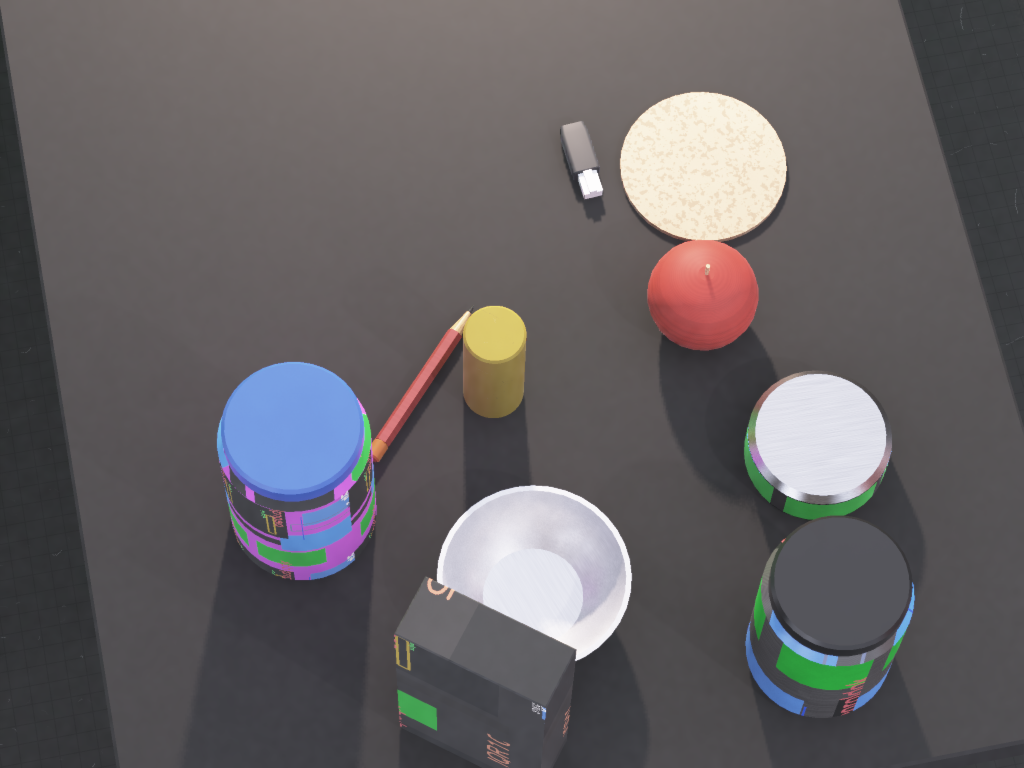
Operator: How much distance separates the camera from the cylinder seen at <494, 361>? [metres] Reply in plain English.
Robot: Maybe 1.73 meters.
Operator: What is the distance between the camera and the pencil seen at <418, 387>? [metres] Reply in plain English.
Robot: Estimated at 1.80 meters.
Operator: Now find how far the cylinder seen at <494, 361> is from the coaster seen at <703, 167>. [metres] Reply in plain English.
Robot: They're about 0.23 meters apart.
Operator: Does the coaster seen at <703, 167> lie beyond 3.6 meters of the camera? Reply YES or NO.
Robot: NO
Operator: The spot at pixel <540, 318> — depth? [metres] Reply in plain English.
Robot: Close to 1.83 meters.
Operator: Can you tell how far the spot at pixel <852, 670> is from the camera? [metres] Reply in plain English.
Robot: That's 1.65 meters.
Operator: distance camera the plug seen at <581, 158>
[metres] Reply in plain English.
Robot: 1.86 meters, roughly.
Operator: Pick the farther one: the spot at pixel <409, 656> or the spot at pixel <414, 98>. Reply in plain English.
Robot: The spot at pixel <414, 98>, it's more distant.
